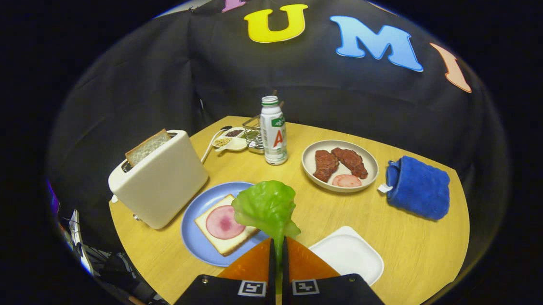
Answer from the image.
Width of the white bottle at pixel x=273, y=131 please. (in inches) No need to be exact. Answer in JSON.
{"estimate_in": 2}
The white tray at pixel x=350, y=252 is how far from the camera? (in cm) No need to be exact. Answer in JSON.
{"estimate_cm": 20}
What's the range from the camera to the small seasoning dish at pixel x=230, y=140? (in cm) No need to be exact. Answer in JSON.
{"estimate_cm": 52}
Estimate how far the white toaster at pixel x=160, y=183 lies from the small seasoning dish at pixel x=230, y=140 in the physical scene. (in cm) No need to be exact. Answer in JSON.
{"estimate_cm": 33}
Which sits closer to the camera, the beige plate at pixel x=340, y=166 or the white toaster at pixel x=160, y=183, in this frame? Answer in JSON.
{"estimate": "white toaster"}
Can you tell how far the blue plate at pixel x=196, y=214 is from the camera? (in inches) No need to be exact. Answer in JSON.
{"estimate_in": 11}
